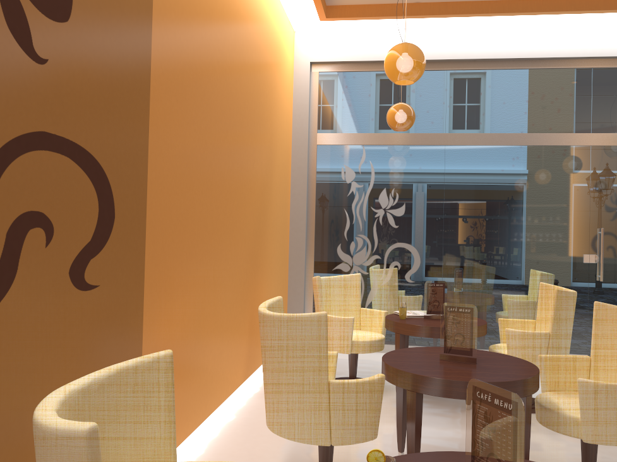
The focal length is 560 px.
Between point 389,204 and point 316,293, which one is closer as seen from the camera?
point 316,293

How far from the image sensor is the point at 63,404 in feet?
4.44

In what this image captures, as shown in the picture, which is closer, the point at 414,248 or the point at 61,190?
the point at 61,190

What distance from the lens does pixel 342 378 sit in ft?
17.8

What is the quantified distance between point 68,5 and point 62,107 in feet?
1.29

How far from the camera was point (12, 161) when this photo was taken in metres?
1.84

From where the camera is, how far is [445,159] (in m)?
6.64

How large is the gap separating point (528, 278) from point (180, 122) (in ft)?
15.6

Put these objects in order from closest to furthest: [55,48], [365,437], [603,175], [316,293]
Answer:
[55,48]
[365,437]
[316,293]
[603,175]

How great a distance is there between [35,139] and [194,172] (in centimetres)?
159

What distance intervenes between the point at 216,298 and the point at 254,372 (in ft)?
4.78

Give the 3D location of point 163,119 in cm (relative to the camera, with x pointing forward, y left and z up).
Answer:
(303, 78, 60)

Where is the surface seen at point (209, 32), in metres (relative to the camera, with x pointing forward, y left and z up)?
(3.73, 0.66, 1.32)

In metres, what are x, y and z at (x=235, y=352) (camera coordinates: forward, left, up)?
(4.58, 0.59, -0.99)

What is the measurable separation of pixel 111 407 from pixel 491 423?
1028 millimetres

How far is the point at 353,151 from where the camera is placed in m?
6.80

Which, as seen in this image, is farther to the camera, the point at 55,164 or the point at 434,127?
the point at 434,127

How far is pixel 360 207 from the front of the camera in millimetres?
6785

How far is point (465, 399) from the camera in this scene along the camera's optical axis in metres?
2.79

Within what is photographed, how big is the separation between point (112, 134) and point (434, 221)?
481 centimetres

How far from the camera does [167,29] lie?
3.05 m

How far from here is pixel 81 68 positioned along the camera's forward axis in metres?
2.23

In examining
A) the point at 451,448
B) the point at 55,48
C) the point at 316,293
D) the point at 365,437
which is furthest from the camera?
the point at 316,293
